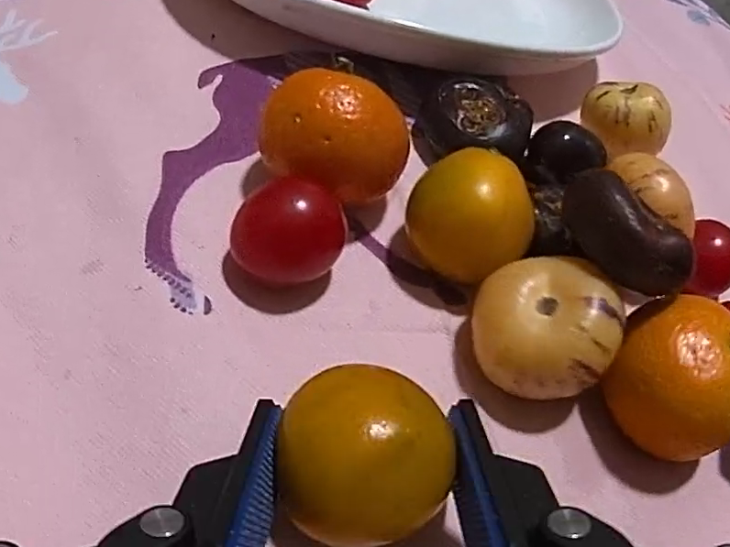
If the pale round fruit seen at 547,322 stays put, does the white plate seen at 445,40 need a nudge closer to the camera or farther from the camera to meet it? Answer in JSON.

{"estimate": "closer"}

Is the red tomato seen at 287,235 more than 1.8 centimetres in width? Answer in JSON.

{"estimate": true}

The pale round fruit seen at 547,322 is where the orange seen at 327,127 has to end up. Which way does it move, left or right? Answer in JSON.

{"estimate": "right"}

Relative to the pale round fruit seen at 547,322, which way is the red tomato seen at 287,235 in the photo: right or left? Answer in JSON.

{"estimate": "left"}

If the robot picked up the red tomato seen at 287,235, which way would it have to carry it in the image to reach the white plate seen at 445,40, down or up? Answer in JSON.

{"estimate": "up"}

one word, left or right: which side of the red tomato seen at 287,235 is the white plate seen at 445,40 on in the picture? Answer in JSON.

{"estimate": "right"}

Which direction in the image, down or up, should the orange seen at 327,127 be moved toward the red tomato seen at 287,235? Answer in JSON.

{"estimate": "down"}

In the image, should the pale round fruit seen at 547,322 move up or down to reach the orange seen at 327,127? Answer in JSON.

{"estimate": "up"}

